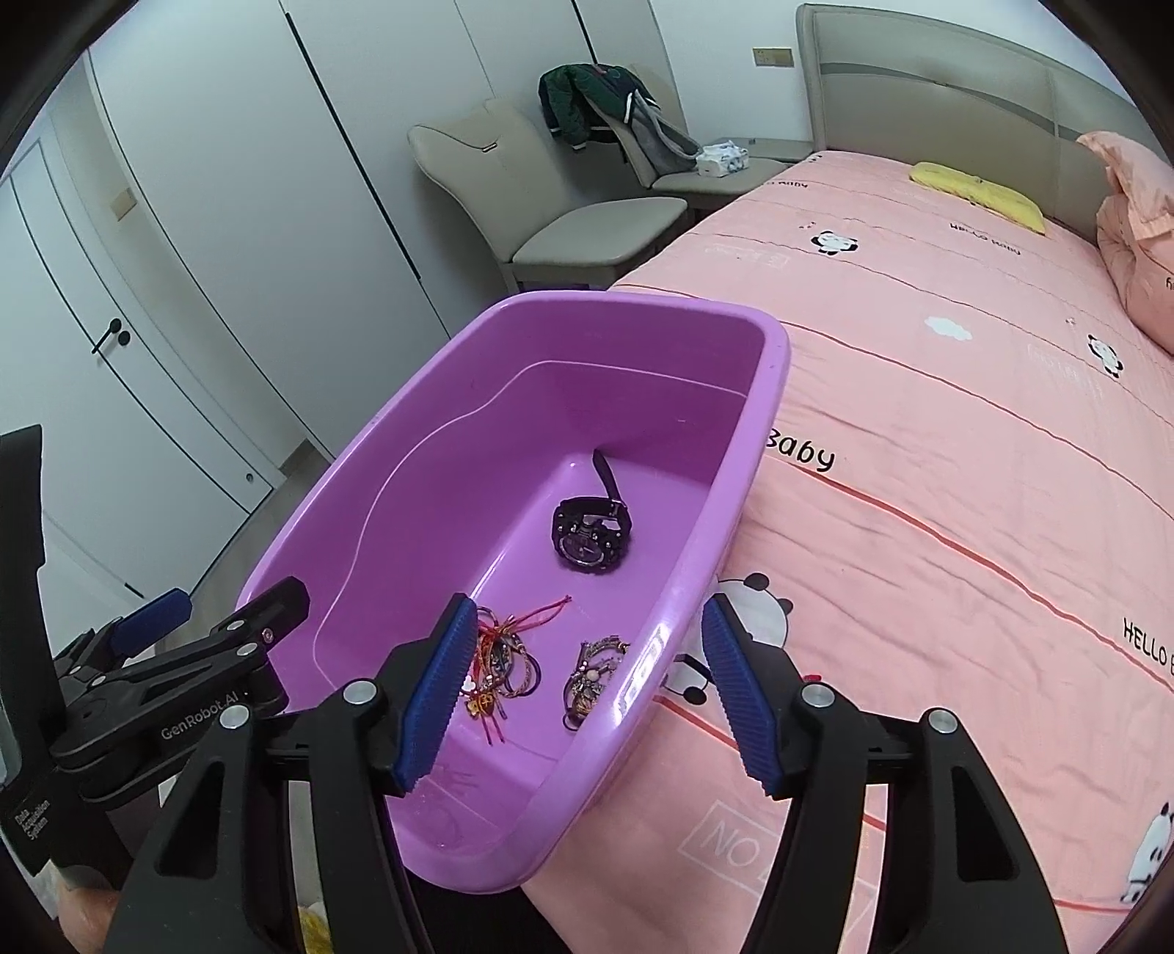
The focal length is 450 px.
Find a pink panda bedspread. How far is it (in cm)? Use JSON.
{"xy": [954, 456], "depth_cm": 35.6}
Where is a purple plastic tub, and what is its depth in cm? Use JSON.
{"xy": [763, 410], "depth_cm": 21.3}
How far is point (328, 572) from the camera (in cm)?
28.2
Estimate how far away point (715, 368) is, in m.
0.312
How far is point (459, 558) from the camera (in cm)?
39.2
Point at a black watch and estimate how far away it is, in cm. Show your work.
Location: (591, 539)
Opposite edges: (569, 498), (630, 539)
Apparent size = sqrt((630 - 569)^2 + (539 - 498)^2) = 73 px
True size ≈ 6.5 cm
Distance from the camera = focal length * true size / apparent size = 450 * 6.5 / 73 = 40.1 cm
